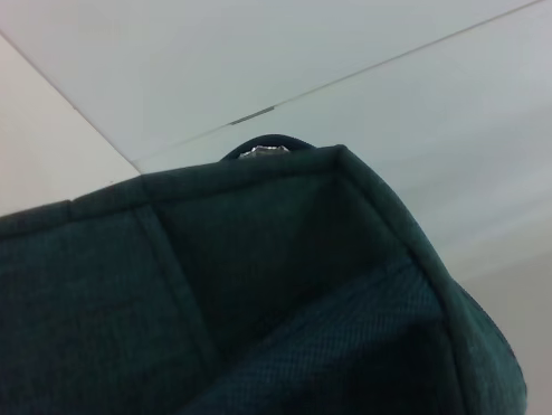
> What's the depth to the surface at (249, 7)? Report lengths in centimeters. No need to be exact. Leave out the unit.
50
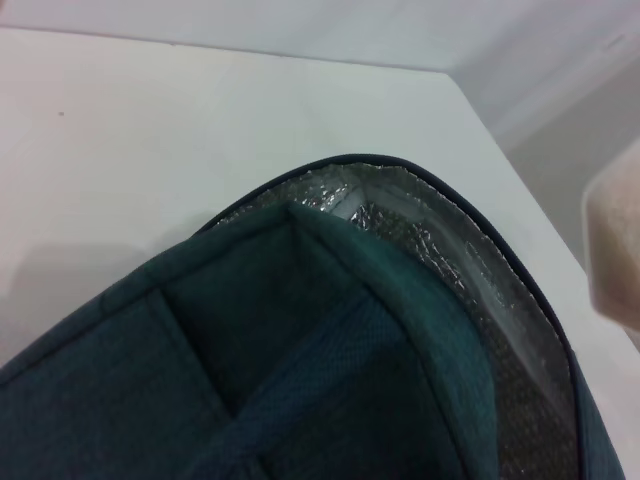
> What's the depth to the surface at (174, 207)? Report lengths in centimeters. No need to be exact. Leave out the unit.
41
